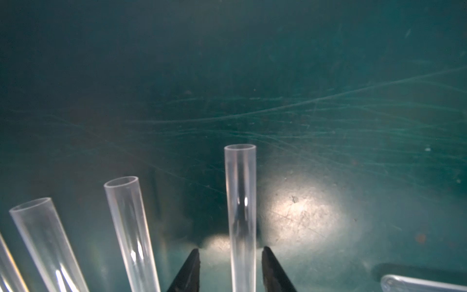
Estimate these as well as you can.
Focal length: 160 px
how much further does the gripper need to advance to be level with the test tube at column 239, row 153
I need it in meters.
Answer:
0.015
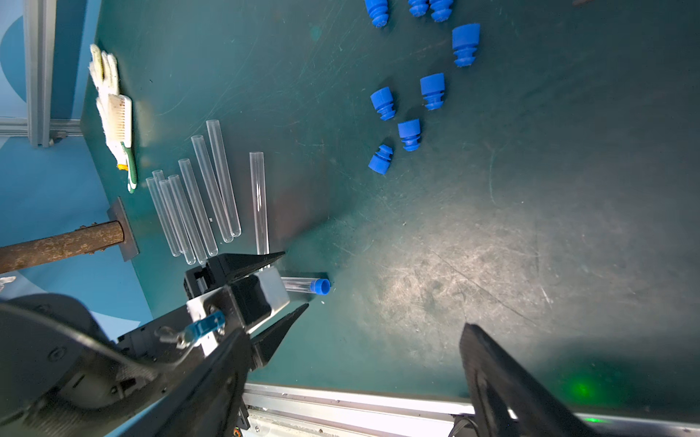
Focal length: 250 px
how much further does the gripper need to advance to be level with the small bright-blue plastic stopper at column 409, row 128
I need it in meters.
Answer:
0.124
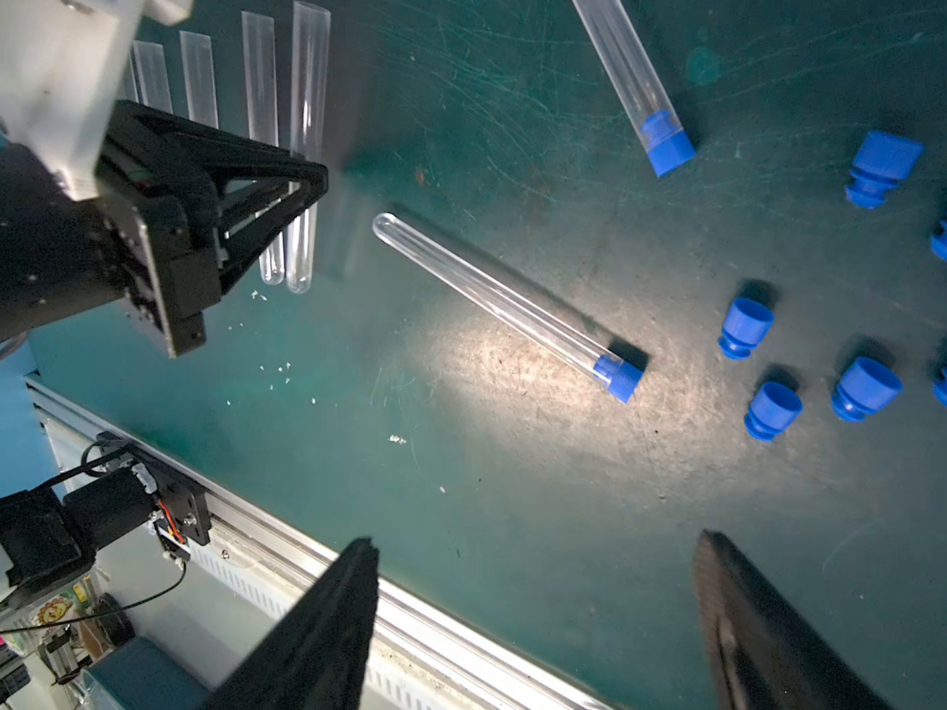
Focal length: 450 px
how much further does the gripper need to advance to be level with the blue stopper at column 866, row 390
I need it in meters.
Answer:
0.067
